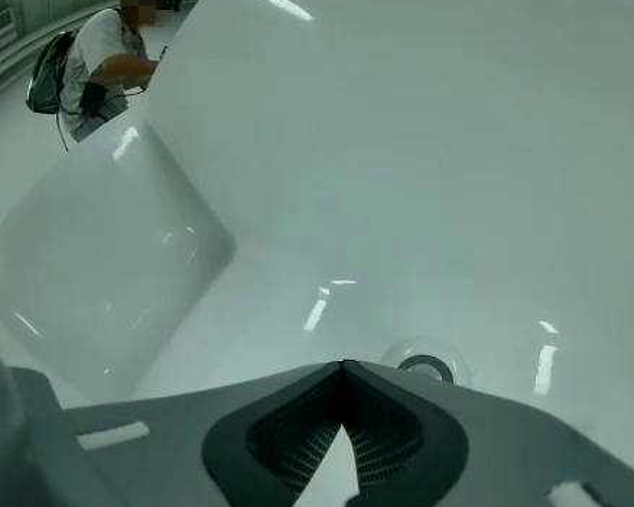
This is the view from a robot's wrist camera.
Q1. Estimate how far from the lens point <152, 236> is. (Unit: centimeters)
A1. I'd estimate 48.7 cm.

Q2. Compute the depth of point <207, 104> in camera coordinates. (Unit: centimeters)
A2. Depth: 30.9 cm.

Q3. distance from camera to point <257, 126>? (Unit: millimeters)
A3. I'd say 283 mm.

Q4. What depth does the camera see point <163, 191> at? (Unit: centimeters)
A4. The depth is 50.0 cm.

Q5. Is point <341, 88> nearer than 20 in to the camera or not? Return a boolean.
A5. True

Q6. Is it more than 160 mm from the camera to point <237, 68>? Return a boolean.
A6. True

